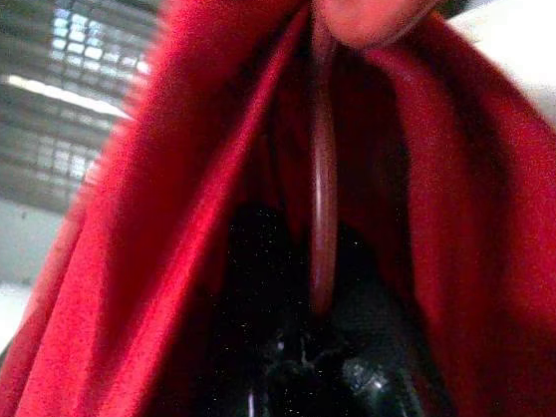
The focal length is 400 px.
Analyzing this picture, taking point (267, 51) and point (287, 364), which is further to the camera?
point (267, 51)

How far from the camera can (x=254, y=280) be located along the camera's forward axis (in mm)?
63

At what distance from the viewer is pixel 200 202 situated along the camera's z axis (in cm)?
6.7

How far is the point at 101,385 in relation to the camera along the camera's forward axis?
0.06m

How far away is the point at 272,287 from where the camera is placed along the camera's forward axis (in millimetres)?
62

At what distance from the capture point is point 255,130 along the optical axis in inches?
2.84

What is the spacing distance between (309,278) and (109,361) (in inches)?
1.37

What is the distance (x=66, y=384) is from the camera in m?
0.07

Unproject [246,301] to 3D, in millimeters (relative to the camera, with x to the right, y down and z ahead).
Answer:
(-5, 14, 61)

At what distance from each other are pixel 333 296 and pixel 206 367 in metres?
0.02

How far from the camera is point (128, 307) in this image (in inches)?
2.55

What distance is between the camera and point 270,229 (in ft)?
0.24

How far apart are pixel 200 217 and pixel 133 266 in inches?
0.53

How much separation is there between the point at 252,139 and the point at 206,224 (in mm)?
18

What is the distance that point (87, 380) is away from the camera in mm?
64

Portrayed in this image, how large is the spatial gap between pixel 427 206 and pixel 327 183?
23mm

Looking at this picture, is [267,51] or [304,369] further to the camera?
[267,51]

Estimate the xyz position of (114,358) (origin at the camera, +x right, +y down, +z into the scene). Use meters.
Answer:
(-0.026, 0.024, 0.064)

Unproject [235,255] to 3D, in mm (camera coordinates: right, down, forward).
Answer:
(-7, 8, 67)

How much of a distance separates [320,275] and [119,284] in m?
0.03
